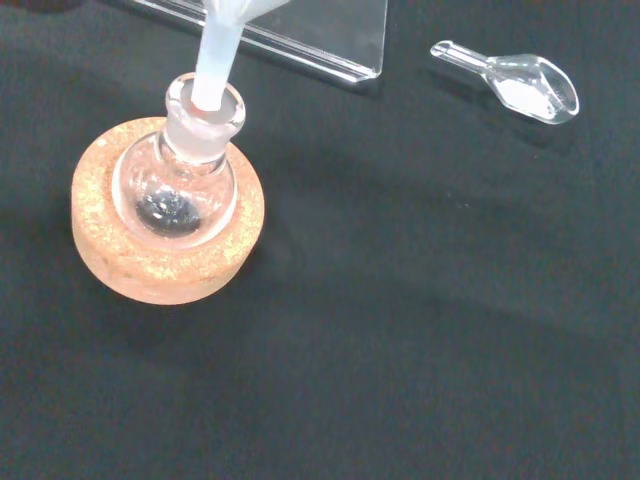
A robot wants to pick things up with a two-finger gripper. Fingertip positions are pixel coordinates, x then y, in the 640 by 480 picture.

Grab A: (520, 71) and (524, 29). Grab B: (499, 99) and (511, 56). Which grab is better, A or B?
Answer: B

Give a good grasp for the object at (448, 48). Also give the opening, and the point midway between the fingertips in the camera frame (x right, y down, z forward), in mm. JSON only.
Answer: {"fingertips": [[506, 112], [515, 50]], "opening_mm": 57, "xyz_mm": [122, -104, 399]}

